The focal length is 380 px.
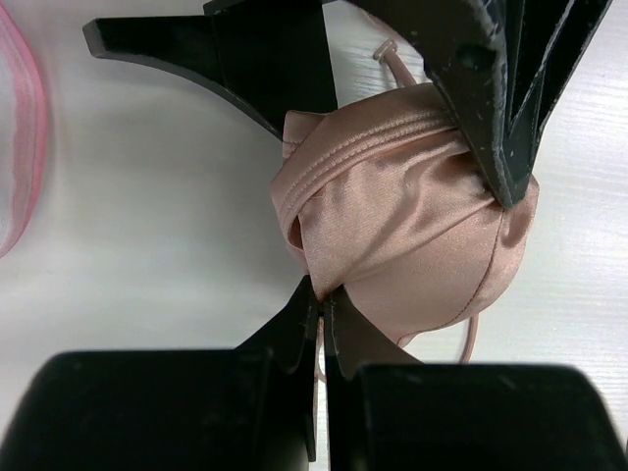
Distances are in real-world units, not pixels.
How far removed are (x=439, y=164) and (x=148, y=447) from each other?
0.105 metres

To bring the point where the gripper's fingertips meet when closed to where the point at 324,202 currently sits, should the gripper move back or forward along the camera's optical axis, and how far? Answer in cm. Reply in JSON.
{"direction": "back", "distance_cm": 4.4}

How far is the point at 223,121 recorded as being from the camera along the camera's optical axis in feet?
0.661

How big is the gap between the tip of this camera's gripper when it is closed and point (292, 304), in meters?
0.040

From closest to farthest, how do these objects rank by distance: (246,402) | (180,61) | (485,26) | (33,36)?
(246,402) < (485,26) < (180,61) < (33,36)

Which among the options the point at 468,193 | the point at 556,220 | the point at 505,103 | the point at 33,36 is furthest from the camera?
the point at 556,220

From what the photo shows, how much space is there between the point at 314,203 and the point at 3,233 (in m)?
0.170

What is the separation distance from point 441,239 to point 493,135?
0.036 meters

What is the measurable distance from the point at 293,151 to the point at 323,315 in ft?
0.156

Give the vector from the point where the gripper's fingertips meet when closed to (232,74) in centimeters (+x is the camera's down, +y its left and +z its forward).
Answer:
(-8.5, 3.6, 0.5)

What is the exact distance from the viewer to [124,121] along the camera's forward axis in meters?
0.197

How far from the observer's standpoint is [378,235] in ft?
0.366

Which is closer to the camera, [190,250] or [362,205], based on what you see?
[362,205]

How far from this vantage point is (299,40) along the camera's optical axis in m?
0.172

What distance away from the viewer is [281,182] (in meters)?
0.113

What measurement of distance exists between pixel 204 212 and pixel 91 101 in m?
0.080

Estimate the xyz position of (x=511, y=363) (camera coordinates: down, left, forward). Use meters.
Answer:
(0.011, -0.017, 0.033)

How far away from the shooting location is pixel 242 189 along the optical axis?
206mm

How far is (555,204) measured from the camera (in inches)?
8.76

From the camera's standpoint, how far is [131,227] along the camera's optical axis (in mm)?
203

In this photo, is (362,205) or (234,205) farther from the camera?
(234,205)

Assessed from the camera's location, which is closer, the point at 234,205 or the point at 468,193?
the point at 468,193

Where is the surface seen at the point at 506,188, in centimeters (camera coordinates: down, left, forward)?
(-1.5, -6.0, 12.1)

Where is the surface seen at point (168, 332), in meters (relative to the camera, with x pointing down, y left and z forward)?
(0.053, 0.083, 0.210)

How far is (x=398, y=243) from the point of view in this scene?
4.49 inches

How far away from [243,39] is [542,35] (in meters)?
0.109

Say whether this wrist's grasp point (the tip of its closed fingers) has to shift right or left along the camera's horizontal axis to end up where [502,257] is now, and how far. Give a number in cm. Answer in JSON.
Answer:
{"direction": "right", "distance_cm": 6.1}
